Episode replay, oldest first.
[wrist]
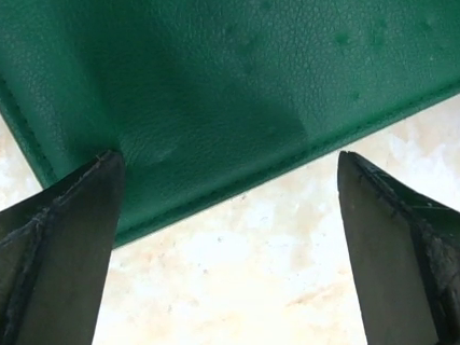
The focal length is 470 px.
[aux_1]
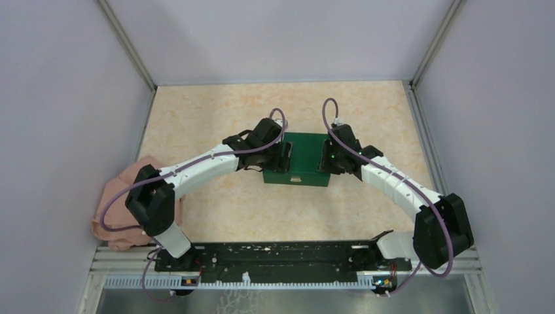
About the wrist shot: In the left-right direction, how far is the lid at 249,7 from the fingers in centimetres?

0.6 centimeters right

